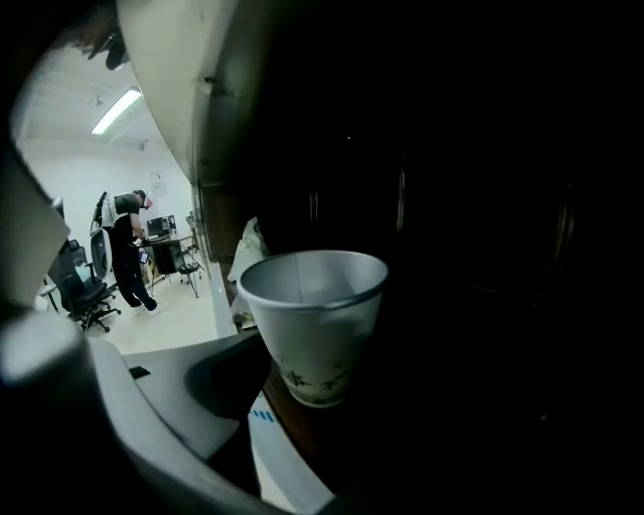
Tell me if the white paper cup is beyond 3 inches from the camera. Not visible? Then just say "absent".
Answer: No
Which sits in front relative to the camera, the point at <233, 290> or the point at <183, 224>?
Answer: The point at <233, 290>
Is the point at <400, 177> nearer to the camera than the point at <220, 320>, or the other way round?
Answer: The point at <220, 320>
